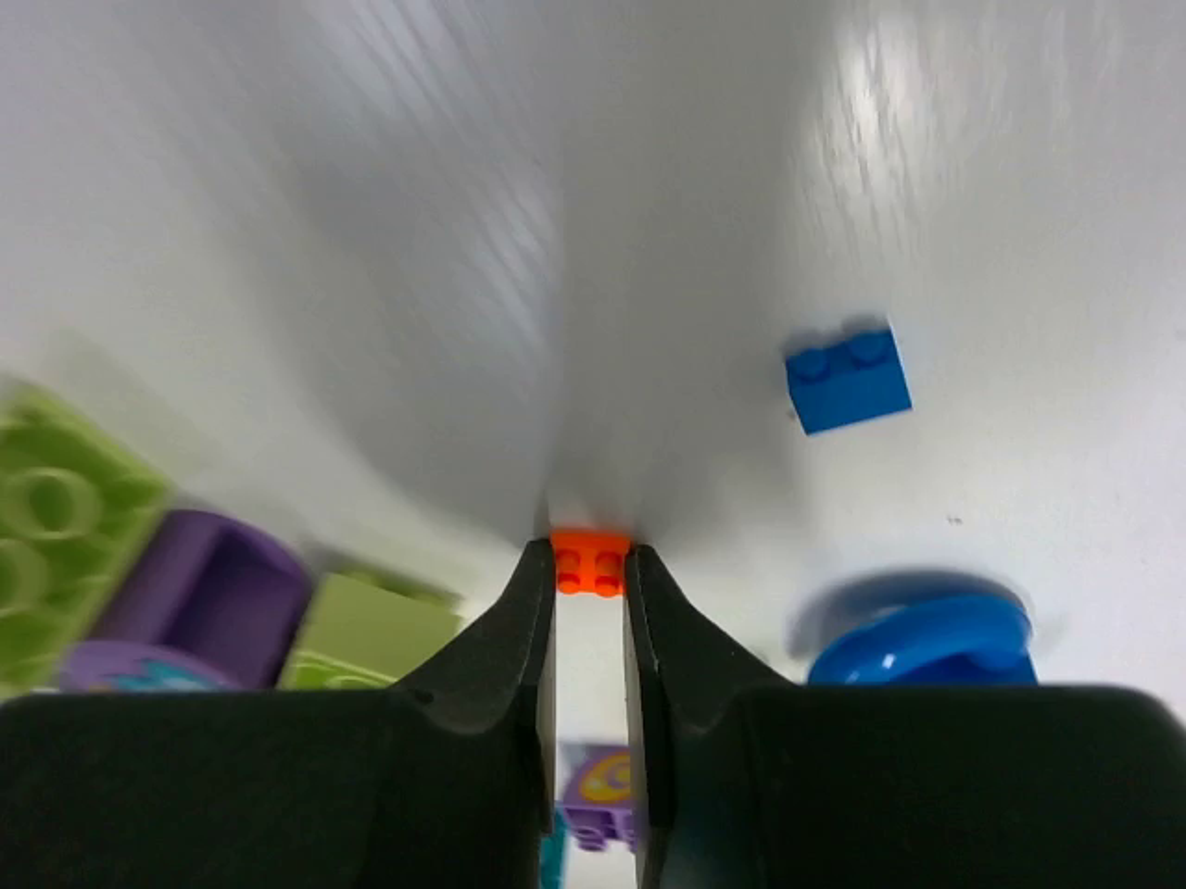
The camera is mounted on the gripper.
<question>Which direction should a lid resting on the small orange lego located at (590, 565) be shifted in the image to cover the purple brick located at (206, 589) instead, left or right?</question>
<answer>Left</answer>
<question>Which horizontal direction in the image must a gripper holding the blue brick located at (847, 380) go to deliver it to the small orange lego located at (590, 565), right or left?</question>
<answer>Left</answer>
<question>If a pointer landed on the blue brick located at (847, 380) when it was meant for the purple brick located at (206, 589), which direction would correct it, left or right?</question>
<answer>Left</answer>
